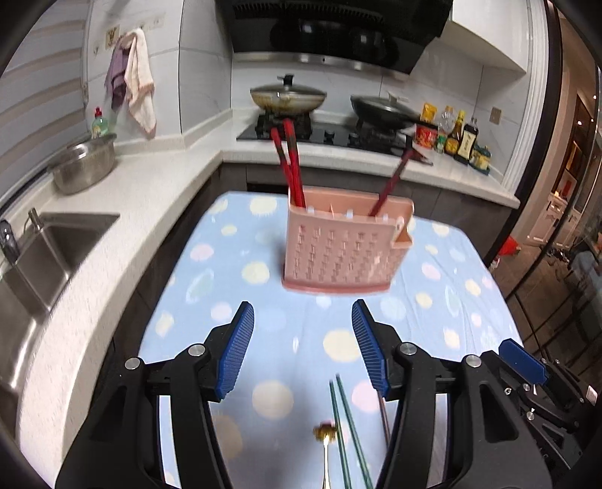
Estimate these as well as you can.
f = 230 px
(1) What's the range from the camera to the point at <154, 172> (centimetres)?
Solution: 51.6 centimetres
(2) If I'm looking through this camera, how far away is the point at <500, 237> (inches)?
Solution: 35.0 inches
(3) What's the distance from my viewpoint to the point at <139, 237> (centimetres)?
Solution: 32.2 centimetres
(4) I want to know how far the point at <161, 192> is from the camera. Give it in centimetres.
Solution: 43.7 centimetres
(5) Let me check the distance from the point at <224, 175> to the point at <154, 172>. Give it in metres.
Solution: 0.251 metres
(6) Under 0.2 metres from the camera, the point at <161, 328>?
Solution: nope
